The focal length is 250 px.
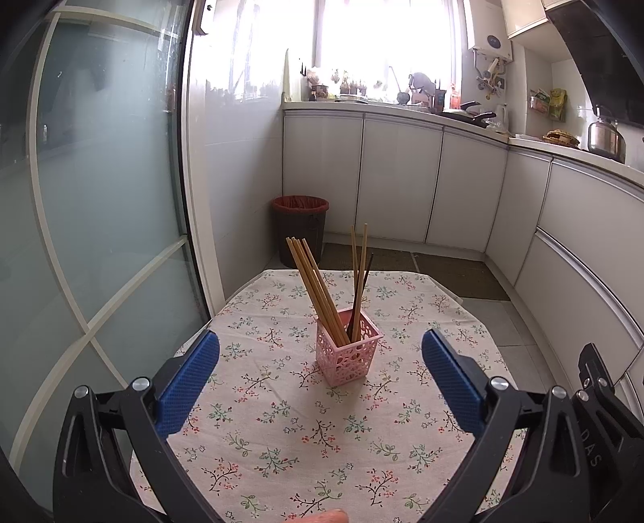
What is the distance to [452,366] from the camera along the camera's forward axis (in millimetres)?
77

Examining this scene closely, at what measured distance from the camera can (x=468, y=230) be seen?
1.22 m

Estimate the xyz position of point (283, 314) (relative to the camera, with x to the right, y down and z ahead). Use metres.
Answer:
(-0.081, 0.106, 0.515)

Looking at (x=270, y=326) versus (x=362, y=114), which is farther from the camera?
(x=362, y=114)

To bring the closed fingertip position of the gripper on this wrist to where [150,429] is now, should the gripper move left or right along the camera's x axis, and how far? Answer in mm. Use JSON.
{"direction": "left", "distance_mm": 47}

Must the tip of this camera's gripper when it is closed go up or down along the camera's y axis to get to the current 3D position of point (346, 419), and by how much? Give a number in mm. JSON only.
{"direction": "down", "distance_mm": 193}

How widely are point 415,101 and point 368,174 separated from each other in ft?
2.65

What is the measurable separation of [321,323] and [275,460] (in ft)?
0.70

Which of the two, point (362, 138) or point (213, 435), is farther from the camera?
point (362, 138)

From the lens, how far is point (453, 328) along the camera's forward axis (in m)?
0.48

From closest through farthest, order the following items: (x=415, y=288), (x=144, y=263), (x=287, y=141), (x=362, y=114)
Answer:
(x=144, y=263), (x=415, y=288), (x=362, y=114), (x=287, y=141)

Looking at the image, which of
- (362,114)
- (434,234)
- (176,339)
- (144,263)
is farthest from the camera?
(434,234)

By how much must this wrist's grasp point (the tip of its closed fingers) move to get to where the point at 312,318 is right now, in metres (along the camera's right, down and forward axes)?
(-0.019, 0.079, 0.376)

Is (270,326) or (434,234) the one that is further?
(434,234)

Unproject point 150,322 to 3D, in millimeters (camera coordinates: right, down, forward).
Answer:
(-280, 96, 325)

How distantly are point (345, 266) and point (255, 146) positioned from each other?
0.69m

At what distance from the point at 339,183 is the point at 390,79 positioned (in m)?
1.02

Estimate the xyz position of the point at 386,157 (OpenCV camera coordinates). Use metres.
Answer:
(0.312, -0.523, 1.112)

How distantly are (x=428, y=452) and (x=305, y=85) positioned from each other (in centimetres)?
178.0

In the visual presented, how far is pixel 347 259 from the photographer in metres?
1.28

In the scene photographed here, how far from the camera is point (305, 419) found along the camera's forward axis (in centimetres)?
30.7

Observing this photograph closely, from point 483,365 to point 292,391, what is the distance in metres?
0.36

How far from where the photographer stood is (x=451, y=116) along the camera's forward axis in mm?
1075

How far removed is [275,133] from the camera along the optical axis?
1.04m

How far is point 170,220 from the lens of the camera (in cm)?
36.1

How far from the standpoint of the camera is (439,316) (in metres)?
0.52

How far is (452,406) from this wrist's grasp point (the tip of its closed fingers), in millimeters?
78
